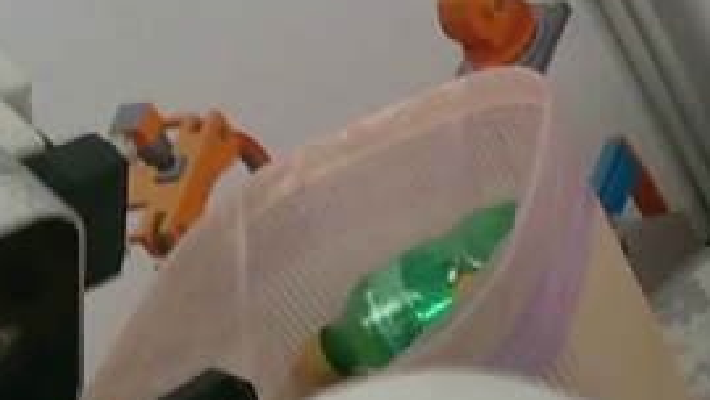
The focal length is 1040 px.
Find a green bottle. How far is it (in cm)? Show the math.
Pixel: (398, 303)
Opposite edges: (322, 377), (493, 206)
Apparent size = sqrt((493 - 322)^2 + (377 - 206)^2) = 242 px
Real size: about 14.2 cm
Depth = focal length * real size / apparent size = 1040 * 14.2 / 242 = 61.0 cm
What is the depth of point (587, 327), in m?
0.42
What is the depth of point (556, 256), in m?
0.41
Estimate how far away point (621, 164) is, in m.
0.87
